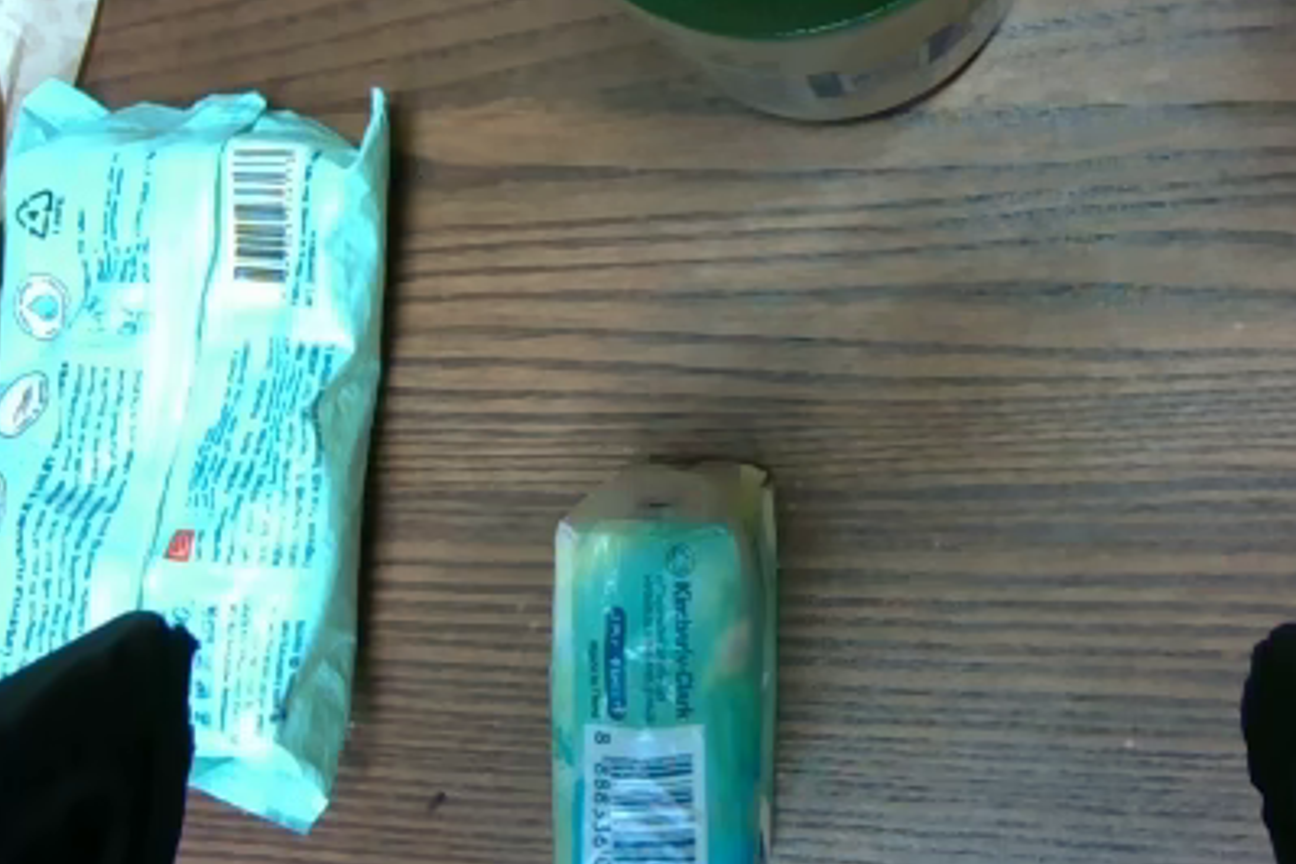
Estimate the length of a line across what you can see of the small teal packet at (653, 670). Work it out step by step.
Physical span: about 3.2 cm
Edges: (553, 670), (774, 670)
Apparent span = 774 - 553 = 221 px
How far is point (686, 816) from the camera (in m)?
0.138
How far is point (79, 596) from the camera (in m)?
0.180
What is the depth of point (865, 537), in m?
0.186
